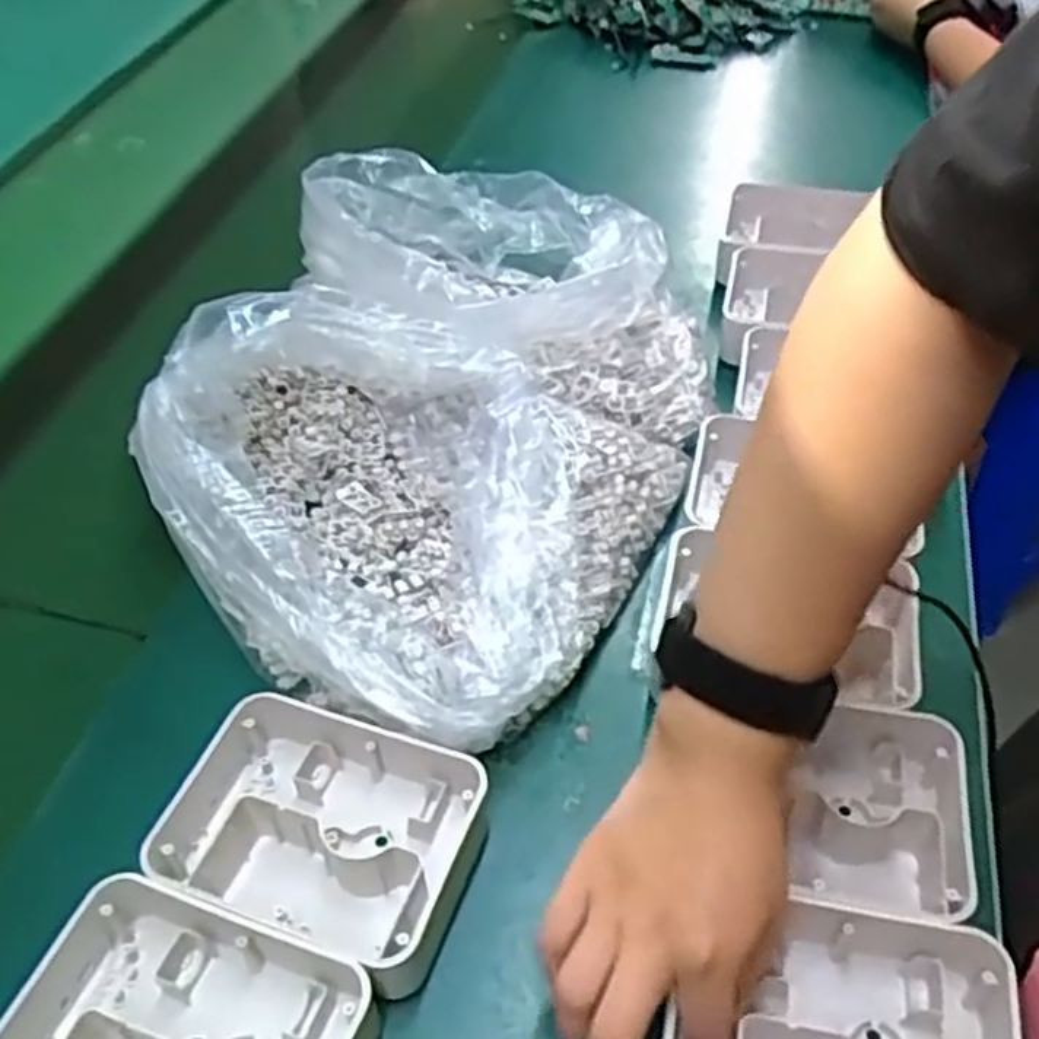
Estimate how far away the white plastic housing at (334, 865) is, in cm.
44.8
